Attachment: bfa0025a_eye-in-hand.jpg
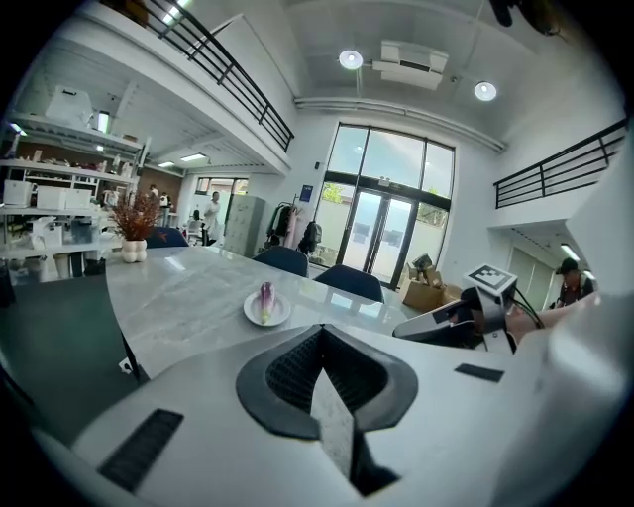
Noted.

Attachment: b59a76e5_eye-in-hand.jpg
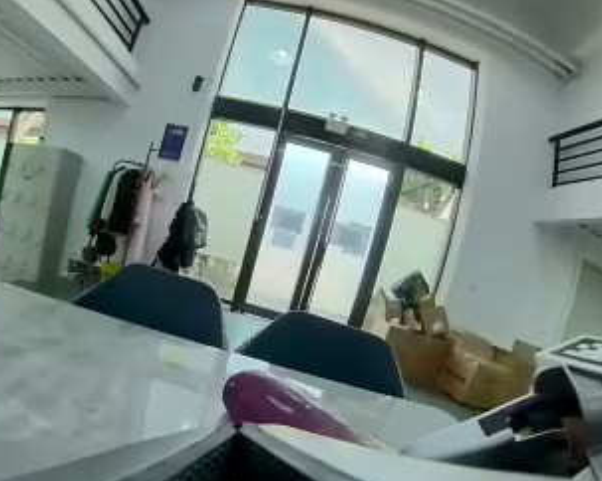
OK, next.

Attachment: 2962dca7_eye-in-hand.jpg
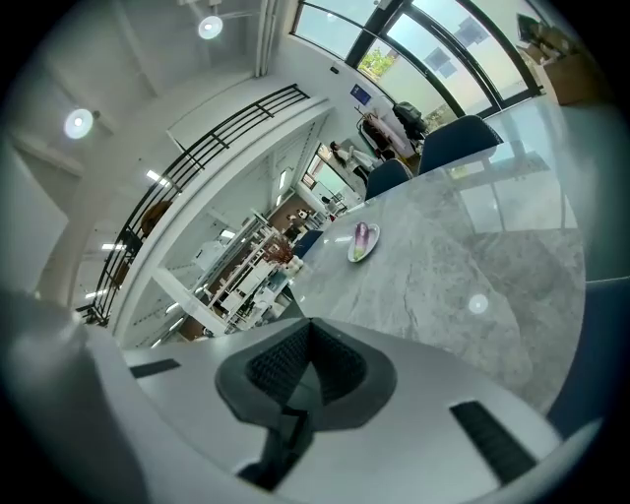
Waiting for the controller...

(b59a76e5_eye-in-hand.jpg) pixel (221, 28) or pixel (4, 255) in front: pixel (4, 255)
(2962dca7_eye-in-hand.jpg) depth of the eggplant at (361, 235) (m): 0.45
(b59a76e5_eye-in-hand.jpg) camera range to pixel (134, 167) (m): 2.89
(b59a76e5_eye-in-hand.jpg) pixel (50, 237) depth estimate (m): 2.73
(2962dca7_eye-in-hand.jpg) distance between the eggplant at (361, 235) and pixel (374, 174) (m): 0.58
